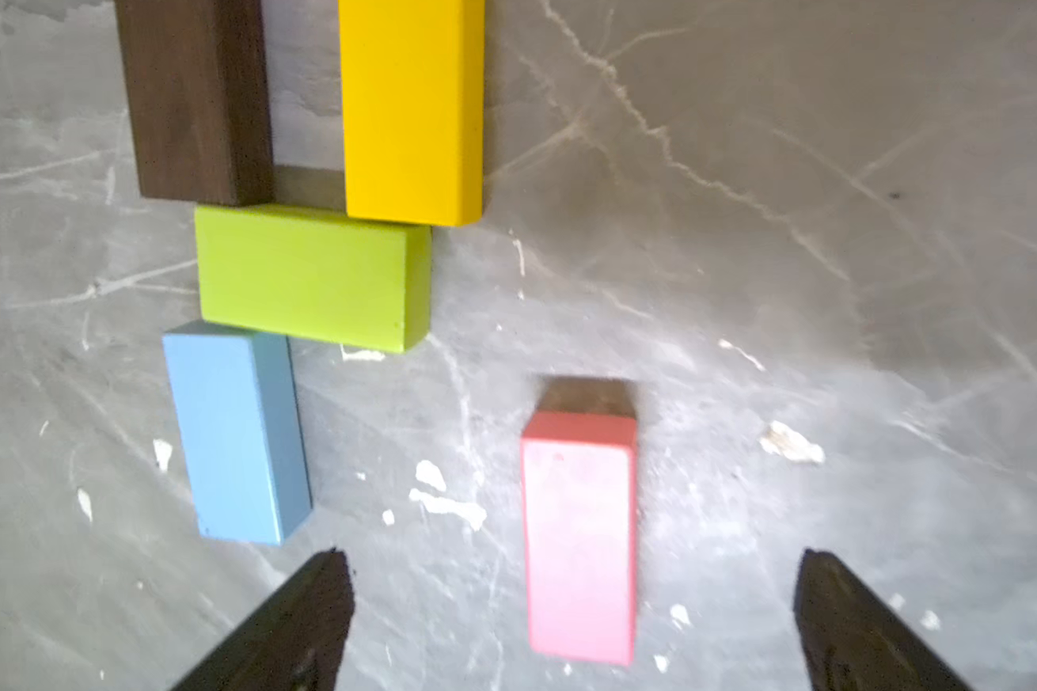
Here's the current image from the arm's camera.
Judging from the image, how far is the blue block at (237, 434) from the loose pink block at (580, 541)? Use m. Estimated: 0.100 m.
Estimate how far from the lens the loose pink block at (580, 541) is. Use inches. 5.4 in or so.
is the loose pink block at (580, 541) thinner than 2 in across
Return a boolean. true
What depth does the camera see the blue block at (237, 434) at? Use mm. 151 mm.
